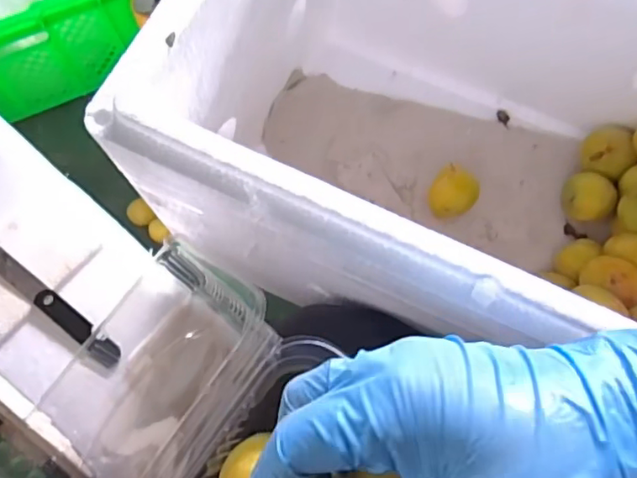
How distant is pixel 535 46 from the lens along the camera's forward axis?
0.495 m

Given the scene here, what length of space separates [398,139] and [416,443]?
0.421 metres

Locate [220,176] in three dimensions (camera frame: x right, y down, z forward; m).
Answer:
(-0.050, -0.032, 0.290)

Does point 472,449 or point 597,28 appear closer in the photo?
point 472,449

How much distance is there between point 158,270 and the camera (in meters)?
0.562

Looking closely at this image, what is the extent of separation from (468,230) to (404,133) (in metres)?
0.117

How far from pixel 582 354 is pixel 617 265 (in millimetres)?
292

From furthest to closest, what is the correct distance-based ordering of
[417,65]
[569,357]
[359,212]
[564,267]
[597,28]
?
[417,65]
[564,267]
[597,28]
[359,212]
[569,357]

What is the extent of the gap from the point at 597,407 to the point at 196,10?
0.272m

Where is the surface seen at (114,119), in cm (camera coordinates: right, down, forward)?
(-10.7, -6.3, 29.8)

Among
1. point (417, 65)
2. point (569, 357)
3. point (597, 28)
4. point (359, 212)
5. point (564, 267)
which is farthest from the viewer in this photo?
point (417, 65)

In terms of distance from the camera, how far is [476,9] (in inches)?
18.89

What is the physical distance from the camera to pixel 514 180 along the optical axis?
55.2 cm

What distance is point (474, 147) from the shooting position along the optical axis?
0.564 meters

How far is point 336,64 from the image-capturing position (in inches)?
23.42

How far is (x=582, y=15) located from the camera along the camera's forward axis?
43.9cm

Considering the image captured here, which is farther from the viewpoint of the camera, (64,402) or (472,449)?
(64,402)

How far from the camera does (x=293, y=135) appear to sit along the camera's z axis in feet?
1.815

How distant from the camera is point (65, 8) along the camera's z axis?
0.748m

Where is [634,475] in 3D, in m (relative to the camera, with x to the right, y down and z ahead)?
(0.091, 0.068, 0.171)

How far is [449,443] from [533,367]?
0.133 ft

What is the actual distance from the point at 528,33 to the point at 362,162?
7.15 inches

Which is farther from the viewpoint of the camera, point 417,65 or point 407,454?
point 417,65
